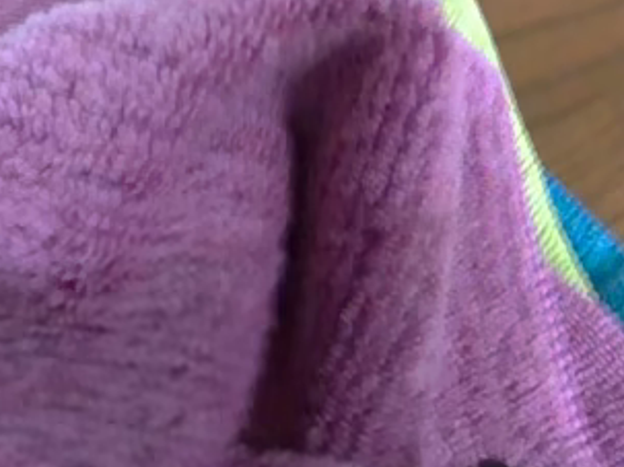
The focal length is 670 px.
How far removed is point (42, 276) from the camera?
0.065 meters

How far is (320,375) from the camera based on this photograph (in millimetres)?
75

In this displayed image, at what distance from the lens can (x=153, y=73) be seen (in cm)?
7.3

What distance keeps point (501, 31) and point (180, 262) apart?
193 millimetres

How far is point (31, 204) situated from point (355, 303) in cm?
3.7

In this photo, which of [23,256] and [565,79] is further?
[565,79]

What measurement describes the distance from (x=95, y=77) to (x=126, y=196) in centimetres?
1.4

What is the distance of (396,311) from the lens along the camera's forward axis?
0.251 ft

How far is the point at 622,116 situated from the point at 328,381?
0.185m

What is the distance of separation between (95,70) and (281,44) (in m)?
0.022

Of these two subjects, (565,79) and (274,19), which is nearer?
(274,19)

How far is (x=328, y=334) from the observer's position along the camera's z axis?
76 mm

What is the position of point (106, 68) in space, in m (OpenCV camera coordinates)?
(-0.022, -0.018, 0.071)

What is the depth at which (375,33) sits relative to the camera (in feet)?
0.265

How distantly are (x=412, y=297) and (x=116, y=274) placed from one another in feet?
0.109

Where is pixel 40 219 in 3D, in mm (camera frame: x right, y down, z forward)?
(-28, -2, 66)

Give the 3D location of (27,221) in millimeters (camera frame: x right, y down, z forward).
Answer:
(-29, -1, 65)

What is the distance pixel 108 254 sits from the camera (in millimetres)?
68

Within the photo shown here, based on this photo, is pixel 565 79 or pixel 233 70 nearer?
pixel 233 70

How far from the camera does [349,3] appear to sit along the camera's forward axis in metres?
0.080

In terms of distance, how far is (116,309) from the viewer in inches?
2.67
